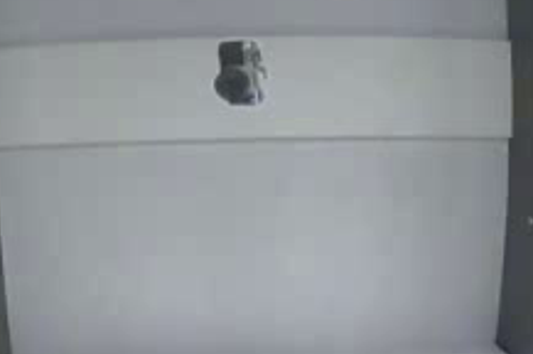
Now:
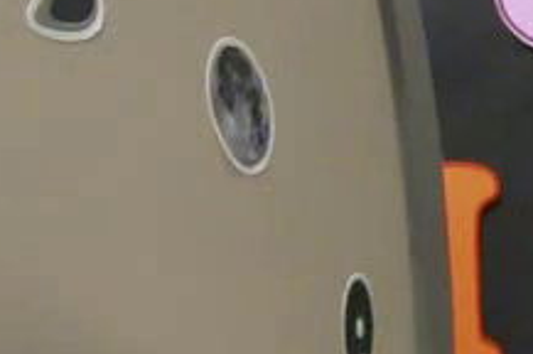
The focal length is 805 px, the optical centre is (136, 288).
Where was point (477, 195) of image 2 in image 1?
out of view
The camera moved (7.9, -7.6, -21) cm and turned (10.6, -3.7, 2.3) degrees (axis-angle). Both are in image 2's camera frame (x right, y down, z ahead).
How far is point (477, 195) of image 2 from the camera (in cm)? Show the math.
Same point in image 1: out of view, so can't triangulate
Depth by eye: about 97.8 cm
